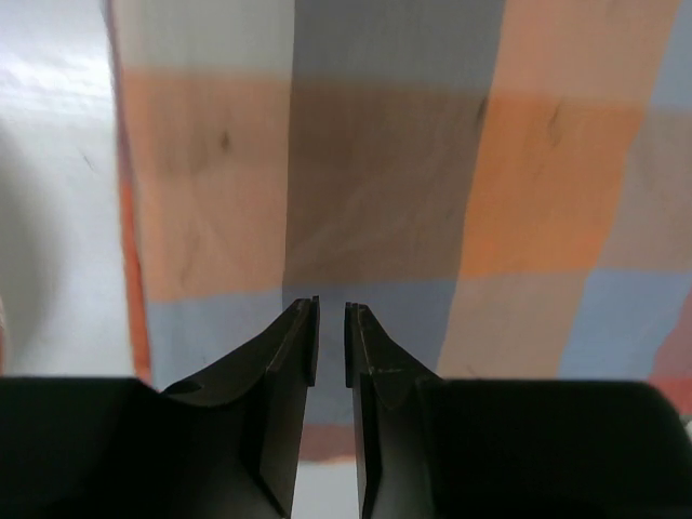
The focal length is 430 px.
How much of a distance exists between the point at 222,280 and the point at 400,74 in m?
0.136

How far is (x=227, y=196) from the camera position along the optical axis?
203 millimetres

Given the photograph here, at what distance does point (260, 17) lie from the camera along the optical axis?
0.178 meters

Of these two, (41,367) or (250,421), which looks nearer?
(250,421)

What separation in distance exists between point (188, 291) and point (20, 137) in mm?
96

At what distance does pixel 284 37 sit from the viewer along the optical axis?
0.183 m

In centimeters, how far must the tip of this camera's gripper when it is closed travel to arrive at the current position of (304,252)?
8.2

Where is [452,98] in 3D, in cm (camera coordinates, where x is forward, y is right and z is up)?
(21.5, 5.4, 8.4)

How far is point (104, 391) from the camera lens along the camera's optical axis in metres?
0.036

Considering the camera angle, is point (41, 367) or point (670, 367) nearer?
point (41, 367)

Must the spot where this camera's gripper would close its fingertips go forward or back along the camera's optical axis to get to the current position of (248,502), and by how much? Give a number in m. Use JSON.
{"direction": "back", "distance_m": 0.073}

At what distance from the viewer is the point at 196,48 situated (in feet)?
0.575

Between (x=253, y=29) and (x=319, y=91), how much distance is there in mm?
37

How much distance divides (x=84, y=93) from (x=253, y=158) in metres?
0.073

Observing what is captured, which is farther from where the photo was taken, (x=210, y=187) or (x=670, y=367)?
(x=670, y=367)

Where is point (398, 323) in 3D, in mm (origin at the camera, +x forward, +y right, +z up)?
(263, 32, -37)

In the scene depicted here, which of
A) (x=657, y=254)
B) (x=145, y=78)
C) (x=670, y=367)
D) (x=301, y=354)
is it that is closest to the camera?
(x=301, y=354)

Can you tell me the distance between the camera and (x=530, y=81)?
222 millimetres

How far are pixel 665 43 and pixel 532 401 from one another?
0.946 feet

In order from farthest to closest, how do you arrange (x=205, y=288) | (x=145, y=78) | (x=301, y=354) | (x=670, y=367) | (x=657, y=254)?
1. (x=670, y=367)
2. (x=657, y=254)
3. (x=205, y=288)
4. (x=145, y=78)
5. (x=301, y=354)

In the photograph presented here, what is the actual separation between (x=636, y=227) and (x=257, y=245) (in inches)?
9.77

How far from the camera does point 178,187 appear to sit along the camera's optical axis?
195 millimetres

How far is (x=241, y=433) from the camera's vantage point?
0.065 meters

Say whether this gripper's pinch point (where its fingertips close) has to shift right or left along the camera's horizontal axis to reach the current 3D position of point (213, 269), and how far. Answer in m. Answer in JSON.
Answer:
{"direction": "left", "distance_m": 0.061}

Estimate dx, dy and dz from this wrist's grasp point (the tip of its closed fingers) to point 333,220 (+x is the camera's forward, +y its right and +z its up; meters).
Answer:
(0.075, -0.001, 0.039)

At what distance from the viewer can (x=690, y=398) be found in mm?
376

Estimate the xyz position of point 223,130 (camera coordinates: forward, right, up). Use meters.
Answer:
(0.191, -0.055, 0.060)
